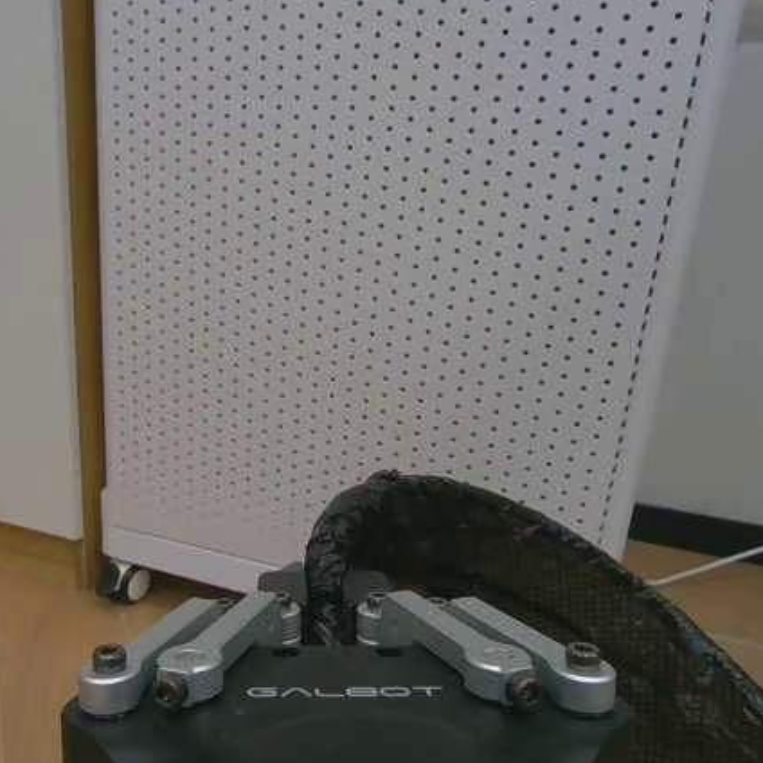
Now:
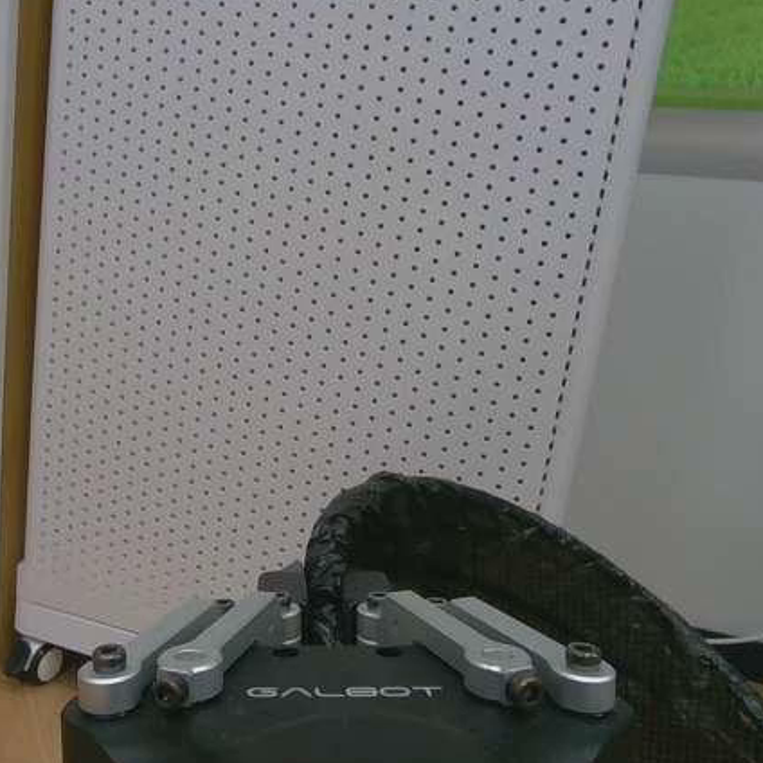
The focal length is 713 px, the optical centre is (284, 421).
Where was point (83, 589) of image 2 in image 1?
[166, 513]
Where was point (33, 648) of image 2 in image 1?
[121, 570]
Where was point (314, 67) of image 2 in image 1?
out of view
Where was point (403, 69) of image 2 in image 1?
out of view
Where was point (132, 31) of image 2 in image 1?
out of view
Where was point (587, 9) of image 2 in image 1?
out of view
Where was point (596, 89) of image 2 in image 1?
out of view
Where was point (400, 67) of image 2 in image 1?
out of view
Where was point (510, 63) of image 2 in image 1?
out of view
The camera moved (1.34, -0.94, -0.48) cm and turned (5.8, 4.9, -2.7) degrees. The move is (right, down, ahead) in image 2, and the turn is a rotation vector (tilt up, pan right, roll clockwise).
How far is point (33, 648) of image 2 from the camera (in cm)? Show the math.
In image 1: (121, 570)
Lens distortion: small
Corrected for the turn = (121, 570) rotated by (-5.8, -4.9, 2.7) degrees = (41, 642)
Shift in x = 41 − 33 = 8 px, too small to triangulate
Depth by eye ≈ 81.0 cm
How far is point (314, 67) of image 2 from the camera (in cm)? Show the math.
In image 1: out of view, so can't triangulate
Depth by eye ≈ 61.3 cm
